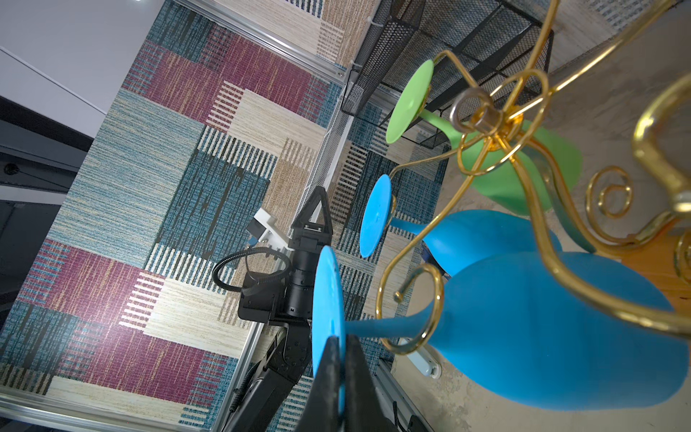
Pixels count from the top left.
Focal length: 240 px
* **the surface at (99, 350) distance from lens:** 595 mm.
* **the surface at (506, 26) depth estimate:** 457 mm.
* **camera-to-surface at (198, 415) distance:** 642 mm.
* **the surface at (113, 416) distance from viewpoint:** 592 mm.
